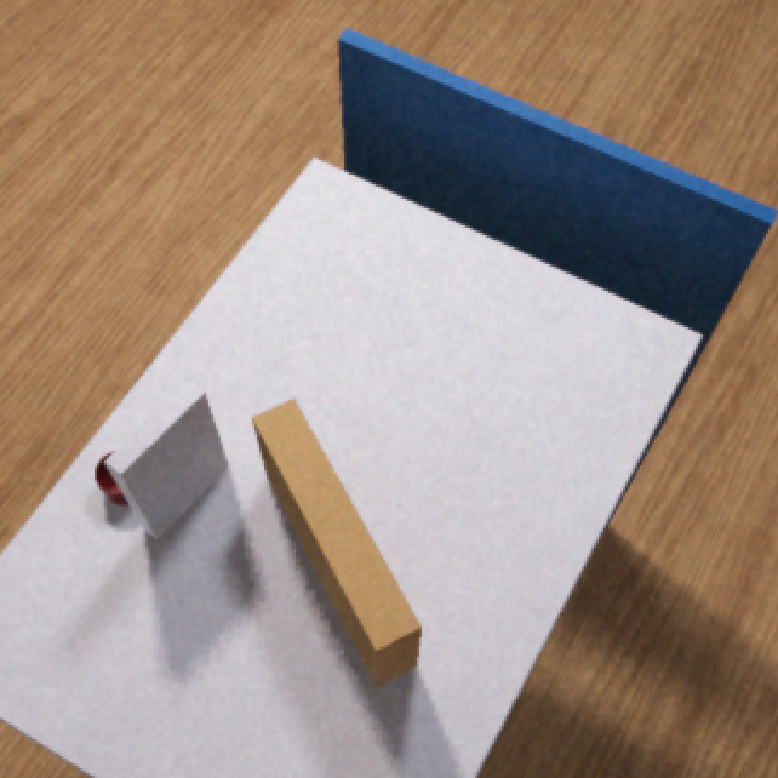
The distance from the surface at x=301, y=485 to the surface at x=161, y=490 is 14.6 cm.
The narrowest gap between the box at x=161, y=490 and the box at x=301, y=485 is 3.9 cm.
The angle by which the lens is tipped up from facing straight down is 30 degrees.
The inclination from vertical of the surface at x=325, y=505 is 90 degrees.
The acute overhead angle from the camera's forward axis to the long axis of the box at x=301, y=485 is 28 degrees.
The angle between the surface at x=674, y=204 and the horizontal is 90 degrees.
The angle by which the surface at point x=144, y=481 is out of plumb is 0 degrees.
